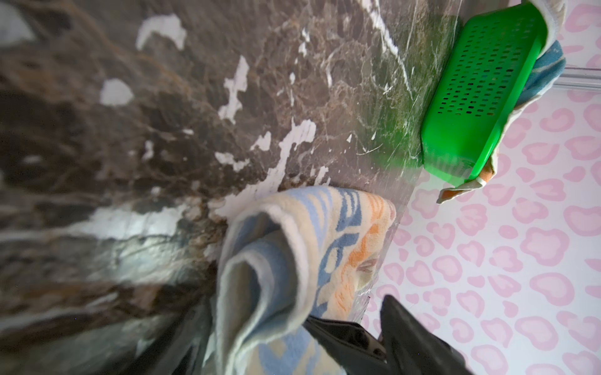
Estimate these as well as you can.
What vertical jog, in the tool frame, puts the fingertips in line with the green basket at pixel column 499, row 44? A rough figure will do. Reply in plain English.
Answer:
5 inches up in the wrist view.
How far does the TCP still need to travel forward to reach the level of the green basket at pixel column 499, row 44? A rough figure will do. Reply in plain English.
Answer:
About 11 inches.
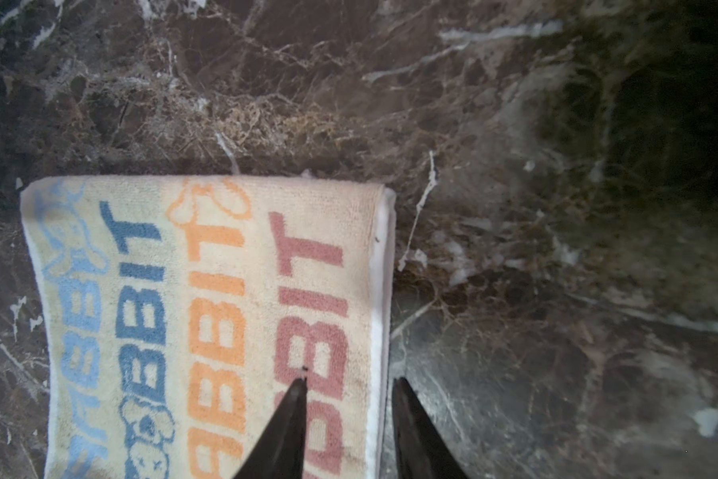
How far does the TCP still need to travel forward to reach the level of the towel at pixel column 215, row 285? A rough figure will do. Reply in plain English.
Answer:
About 3 inches.
